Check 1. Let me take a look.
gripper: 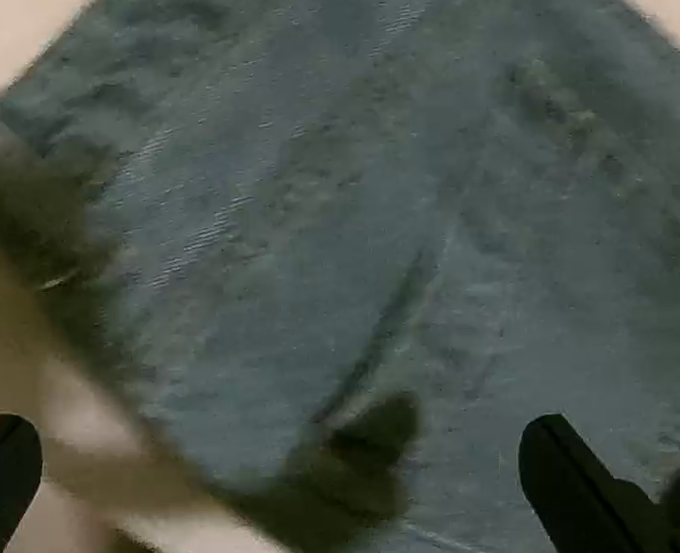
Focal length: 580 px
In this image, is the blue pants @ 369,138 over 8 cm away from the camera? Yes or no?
yes

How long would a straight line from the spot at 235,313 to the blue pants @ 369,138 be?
6.5 cm

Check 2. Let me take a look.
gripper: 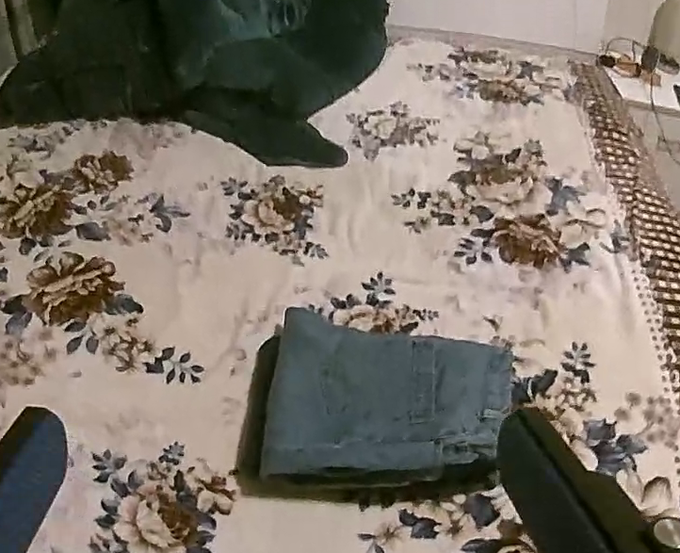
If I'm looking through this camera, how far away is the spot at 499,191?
117.4 cm

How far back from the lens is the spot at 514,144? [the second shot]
130.4 cm

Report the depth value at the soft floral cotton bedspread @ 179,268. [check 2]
96.2 cm

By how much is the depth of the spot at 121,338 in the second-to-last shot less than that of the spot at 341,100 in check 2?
124.4 cm

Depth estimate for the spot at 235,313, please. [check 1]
15.9 cm

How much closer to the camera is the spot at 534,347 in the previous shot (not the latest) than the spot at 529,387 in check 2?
65.6 cm

